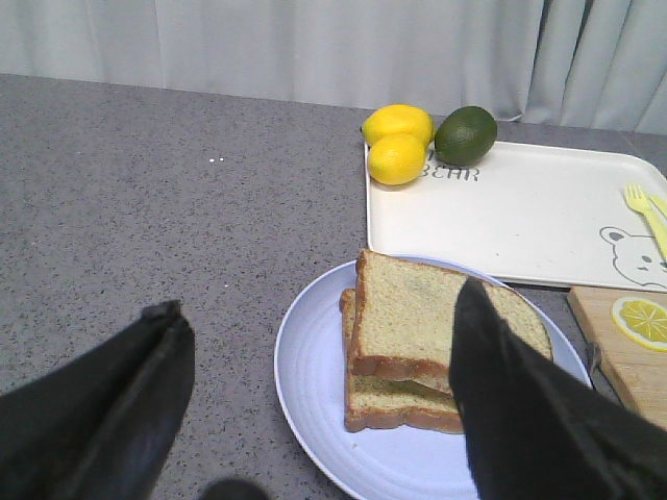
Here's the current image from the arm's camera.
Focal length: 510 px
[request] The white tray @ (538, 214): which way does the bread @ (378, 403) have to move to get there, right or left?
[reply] Right.
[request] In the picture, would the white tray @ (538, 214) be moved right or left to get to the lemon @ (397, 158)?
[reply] Left.
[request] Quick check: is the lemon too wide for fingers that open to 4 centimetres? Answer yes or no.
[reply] Yes.
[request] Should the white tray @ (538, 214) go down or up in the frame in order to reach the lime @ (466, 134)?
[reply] Up.
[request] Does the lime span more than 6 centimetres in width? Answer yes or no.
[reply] Yes.
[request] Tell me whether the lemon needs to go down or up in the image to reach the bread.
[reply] Down.
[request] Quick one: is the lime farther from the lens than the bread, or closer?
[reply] Farther.
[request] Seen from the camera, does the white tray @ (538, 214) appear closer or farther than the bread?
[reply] Farther.
